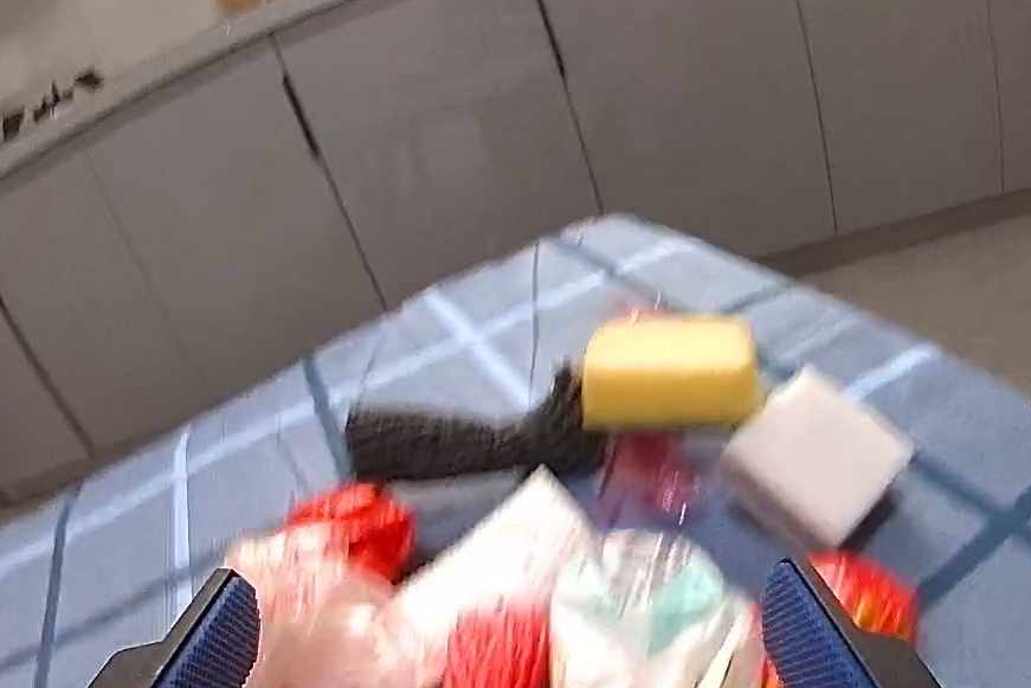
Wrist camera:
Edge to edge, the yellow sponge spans 0.067 m.
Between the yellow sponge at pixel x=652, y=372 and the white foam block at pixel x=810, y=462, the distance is 0.069 m.
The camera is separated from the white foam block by 0.246 m.
